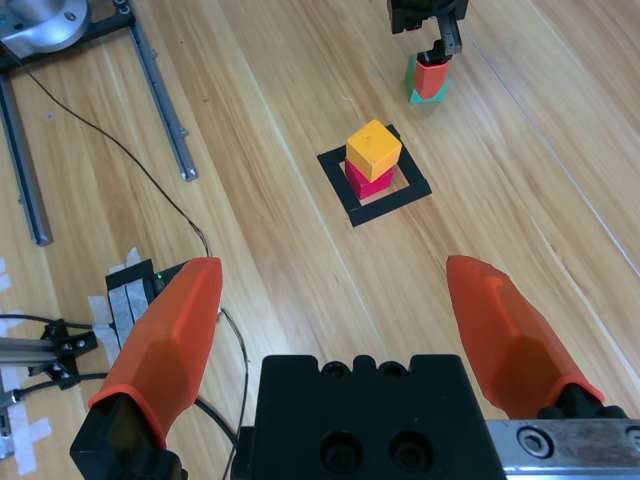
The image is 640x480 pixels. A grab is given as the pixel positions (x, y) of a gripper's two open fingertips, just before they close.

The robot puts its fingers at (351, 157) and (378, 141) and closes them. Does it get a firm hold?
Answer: No

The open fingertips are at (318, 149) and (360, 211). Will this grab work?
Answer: No

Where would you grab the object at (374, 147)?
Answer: [[336, 166], [409, 154]]

